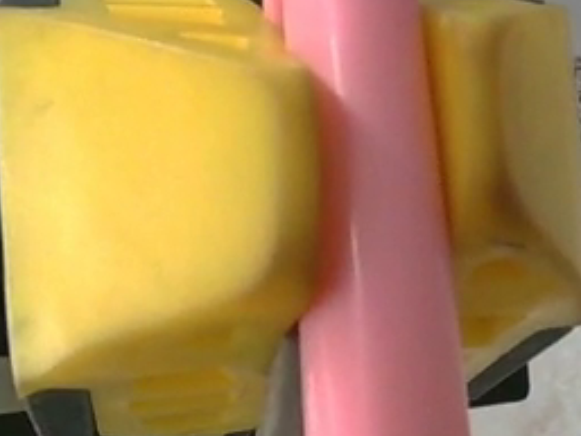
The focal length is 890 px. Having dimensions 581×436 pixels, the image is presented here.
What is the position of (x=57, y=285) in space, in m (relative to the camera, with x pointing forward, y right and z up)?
(0.074, -0.019, -0.006)

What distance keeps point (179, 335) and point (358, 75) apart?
0.024 m

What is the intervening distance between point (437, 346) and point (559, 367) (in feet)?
2.120

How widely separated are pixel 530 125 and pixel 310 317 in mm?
24

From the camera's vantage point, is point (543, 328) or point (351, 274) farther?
point (543, 328)

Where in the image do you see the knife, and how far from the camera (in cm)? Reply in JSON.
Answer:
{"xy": [383, 283], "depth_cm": 6.2}

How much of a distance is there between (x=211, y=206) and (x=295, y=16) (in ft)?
0.053

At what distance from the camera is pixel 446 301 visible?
2.45 inches

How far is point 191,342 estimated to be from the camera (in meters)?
0.069

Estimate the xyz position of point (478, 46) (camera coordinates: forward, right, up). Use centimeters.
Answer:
(6.6, 1.4, 1.3)

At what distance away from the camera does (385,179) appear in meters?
0.063

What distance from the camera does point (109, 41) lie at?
7.3cm

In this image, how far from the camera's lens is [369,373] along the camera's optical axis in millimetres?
60

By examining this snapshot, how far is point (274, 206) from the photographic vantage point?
0.063m

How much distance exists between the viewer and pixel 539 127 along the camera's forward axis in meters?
0.072

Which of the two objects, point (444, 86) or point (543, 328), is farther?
point (543, 328)

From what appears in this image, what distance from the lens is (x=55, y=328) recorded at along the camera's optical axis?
7.4 centimetres
